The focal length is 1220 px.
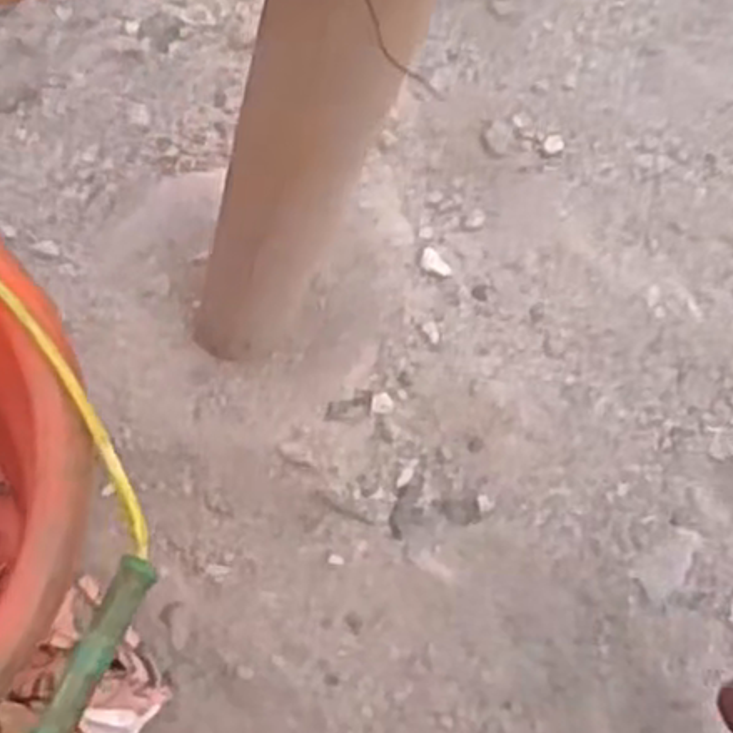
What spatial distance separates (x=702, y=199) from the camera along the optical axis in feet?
2.322

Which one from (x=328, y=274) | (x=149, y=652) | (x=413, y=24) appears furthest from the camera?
(x=328, y=274)

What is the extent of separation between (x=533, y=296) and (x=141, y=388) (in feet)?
0.724

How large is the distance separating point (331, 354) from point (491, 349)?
0.086m

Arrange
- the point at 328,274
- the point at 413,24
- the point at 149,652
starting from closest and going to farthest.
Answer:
the point at 413,24, the point at 149,652, the point at 328,274

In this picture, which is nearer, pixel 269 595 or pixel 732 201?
pixel 269 595

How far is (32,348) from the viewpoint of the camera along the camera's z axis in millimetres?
461

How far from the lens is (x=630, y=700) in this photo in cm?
62.5

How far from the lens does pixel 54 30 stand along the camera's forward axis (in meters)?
0.719

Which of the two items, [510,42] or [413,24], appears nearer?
[413,24]

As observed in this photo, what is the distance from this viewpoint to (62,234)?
68.6 cm

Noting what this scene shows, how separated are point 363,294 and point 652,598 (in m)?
0.219

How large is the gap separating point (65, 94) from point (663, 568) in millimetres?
427

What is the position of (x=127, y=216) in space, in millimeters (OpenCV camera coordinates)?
(-137, -86, 690)

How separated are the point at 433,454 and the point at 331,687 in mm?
134

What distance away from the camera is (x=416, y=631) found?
0.626 m

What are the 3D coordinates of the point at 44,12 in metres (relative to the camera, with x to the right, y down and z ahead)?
(-0.193, -0.212, 0.721)

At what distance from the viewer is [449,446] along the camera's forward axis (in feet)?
2.153

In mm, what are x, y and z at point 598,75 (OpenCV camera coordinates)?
(129, -163, 721)

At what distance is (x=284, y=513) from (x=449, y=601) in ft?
0.320

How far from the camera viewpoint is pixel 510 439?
0.656 metres

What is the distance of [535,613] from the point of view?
2.080ft
